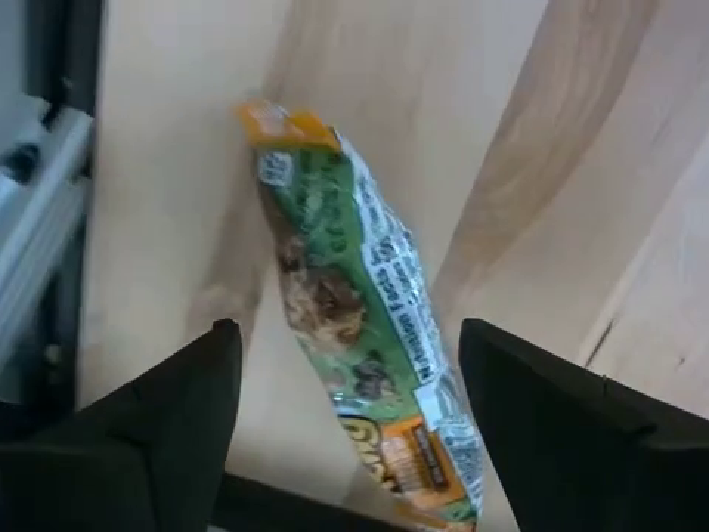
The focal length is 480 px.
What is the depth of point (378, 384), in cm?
12.0
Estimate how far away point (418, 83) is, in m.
0.11
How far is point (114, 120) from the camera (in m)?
0.12
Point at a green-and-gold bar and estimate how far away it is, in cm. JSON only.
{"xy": [364, 333], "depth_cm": 11.5}
